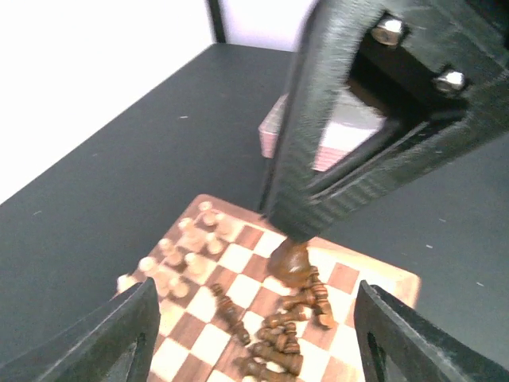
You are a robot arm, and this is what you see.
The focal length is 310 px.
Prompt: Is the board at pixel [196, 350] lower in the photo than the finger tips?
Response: Yes.

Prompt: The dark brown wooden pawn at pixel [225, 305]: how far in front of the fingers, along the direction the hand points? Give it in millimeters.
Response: Roughly 166 mm ahead of the tips.

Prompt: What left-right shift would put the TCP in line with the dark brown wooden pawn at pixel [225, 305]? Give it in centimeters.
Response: Roughly 3.4 cm to the left for the dark brown wooden pawn at pixel [225, 305].

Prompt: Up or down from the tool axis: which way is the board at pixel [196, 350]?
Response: In the tool frame, the vertical direction toward the board at pixel [196, 350] is down.

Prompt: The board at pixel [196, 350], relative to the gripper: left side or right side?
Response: left

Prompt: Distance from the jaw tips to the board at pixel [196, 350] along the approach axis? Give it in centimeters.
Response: About 13.1 cm along the axis.

